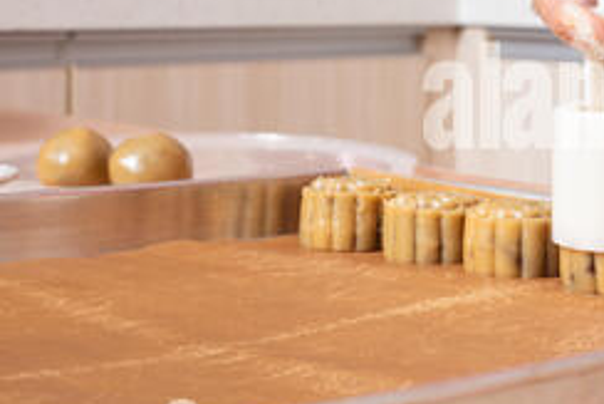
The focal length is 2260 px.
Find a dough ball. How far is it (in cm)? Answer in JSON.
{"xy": [149, 162], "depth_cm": 105.1}
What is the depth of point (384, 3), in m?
1.921
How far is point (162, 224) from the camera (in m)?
0.902
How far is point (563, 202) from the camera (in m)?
0.806
